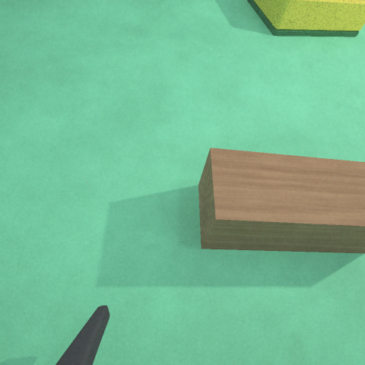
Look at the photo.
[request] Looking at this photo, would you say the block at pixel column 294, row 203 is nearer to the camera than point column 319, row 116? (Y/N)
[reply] Y.
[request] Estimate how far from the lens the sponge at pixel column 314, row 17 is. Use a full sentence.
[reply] The sponge at pixel column 314, row 17 has a depth from the camera of 11.3 inches.
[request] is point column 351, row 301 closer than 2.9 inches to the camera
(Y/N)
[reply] N.
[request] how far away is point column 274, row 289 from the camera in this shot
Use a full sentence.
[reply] From the viewpoint of this photo, point column 274, row 289 is 5.8 inches away.
